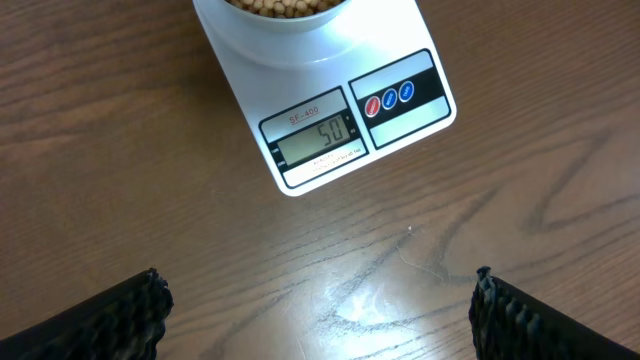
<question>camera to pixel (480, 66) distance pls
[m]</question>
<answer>Pixel (480, 66) sits about 0.27m away.</answer>
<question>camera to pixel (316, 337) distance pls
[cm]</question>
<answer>26cm or so.</answer>
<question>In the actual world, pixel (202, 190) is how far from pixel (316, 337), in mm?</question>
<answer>Approximately 149mm.</answer>
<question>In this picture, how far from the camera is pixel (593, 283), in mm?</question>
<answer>280mm or so.</answer>
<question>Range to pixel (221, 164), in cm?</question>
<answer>Estimated at 25cm.</answer>
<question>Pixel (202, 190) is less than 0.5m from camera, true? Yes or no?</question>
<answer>Yes</answer>
